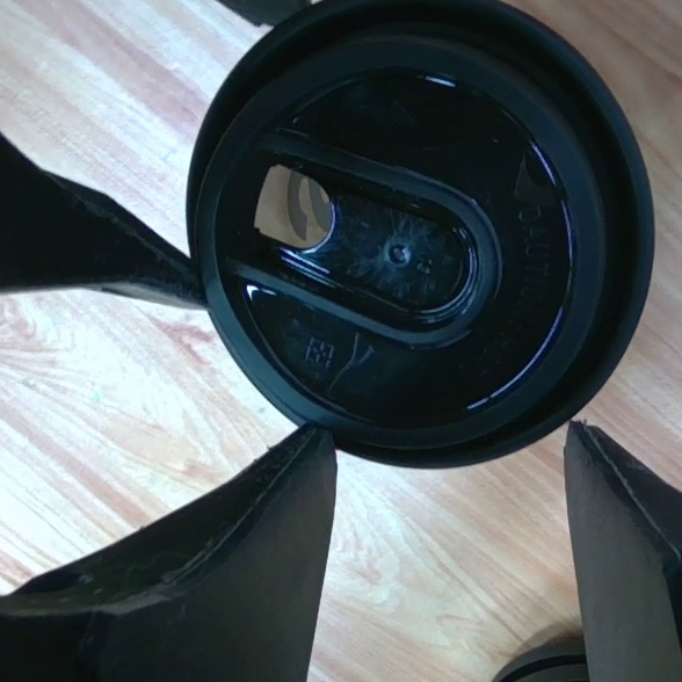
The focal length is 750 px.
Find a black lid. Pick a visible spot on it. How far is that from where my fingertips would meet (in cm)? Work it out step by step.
Where the fingertips would meet: pixel (445, 439), depth ≈ 14.9 cm
Black lid: pixel (425, 319), depth ≈ 13.2 cm
Forward = object depth - fingertip depth = 13.2 - 14.9 = -1.7 cm
Right of the fingertips ≈ -0.4 cm
Down from the fingertips ≈ -2.3 cm
Straight-line distance = sqrt(forward^2 + right^2 + down^2) = sqrt((-1.7)^2 + (-0.4)^2 + (-2.3)^2) = 2.9 cm
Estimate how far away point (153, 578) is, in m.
0.075
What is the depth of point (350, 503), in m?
0.271
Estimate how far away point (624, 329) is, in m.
0.132
